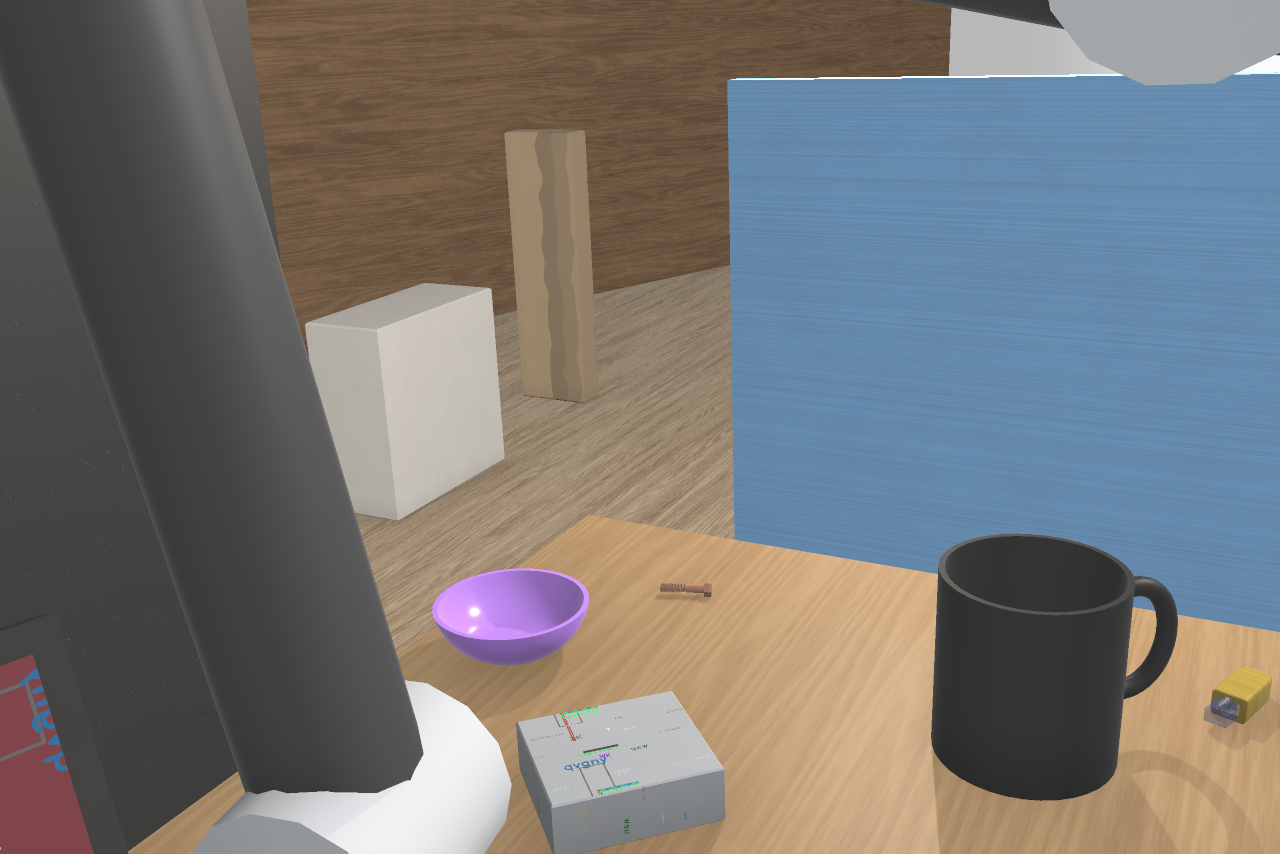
Depth-wise, the spot at pixel (86, 200) or the spot at pixel (1184, 742): which comes first?

the spot at pixel (86, 200)

Estimate the true distance between the box located at (619, 773) and the mug located at (1036, 668). Round it.

19 cm

What's the straight distance from the spot at pixel (350, 817) over to the plug located at (1238, 697)? Round it.

46 cm

For this image, determine the depth of the mug located at (1036, 668). Round it.

55 cm

What is the true 3D distance from the spot at pixel (831, 776) to the bowl located at (511, 614)? Round it.

24 cm

Check if the plug located at (1238, 697) is closer to camera than the bowl located at (511, 614).

yes

What depth would a depth sensor at the camera report for the box located at (619, 773)? Round it.

55 cm

